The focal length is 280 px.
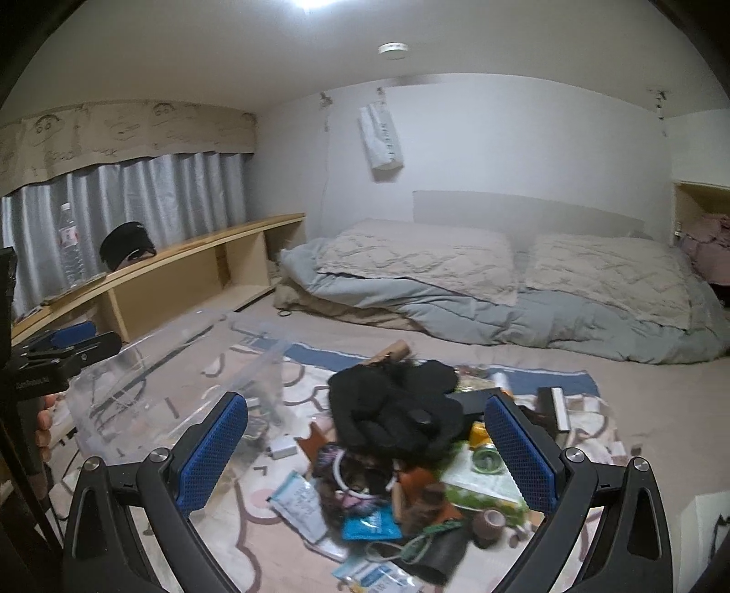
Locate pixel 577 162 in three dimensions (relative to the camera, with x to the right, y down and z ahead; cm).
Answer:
(91.5, -65.9, 83.9)

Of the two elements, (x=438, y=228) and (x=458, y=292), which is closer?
(x=458, y=292)

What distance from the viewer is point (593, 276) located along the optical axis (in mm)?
678

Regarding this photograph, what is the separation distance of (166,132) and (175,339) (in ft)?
3.14

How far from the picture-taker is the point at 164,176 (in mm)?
836

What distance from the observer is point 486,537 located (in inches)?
9.86

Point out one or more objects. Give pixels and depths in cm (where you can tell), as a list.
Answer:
- water bottle [71,246]
- bin [192,378]: 61.2 cm

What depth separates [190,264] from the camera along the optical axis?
3.370 feet

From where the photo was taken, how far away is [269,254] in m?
1.54

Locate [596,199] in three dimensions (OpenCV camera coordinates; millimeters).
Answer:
(1021, -511, 866)

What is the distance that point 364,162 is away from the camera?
1.17 meters

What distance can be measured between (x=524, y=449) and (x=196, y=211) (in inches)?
54.90

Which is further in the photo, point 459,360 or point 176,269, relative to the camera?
point 176,269

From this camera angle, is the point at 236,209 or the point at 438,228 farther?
the point at 236,209

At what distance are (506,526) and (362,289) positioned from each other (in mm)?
746

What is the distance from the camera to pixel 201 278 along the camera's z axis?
1.10m

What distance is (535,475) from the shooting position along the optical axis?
0.07 m

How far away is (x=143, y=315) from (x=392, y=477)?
103.4cm
